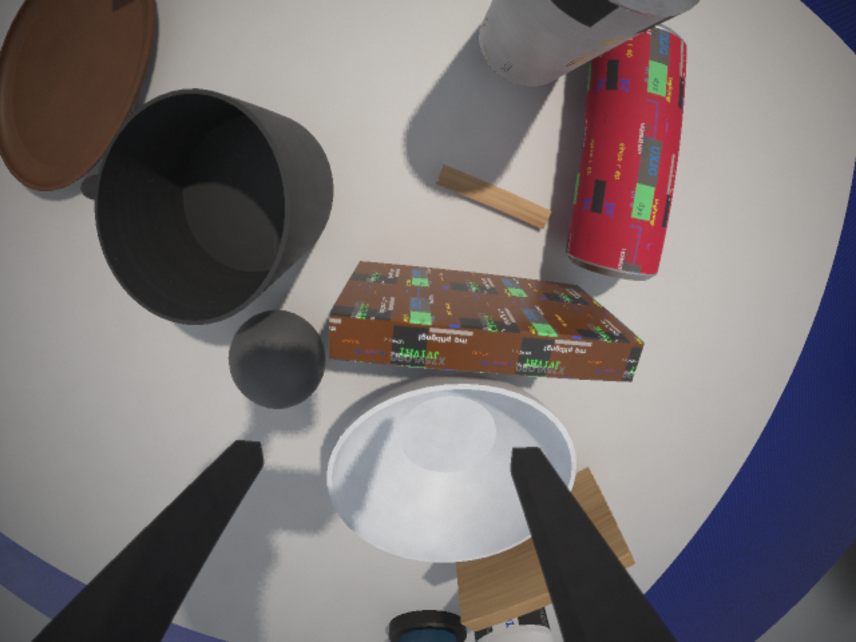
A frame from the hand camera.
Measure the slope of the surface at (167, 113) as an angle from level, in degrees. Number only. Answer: 90
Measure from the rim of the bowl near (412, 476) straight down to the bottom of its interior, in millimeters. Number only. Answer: 53
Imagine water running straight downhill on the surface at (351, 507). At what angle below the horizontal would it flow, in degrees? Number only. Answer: 76
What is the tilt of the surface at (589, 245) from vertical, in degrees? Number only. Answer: 32
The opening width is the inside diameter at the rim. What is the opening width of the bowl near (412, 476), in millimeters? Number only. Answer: 141
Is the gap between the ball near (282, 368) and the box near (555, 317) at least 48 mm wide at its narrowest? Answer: Nope
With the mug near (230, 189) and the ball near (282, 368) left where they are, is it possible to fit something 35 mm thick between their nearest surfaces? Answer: Nope
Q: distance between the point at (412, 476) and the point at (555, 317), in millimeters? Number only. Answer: 167
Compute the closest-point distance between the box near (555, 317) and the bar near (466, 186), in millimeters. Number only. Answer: 31
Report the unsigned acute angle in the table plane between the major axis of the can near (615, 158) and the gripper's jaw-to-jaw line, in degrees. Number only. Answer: 85
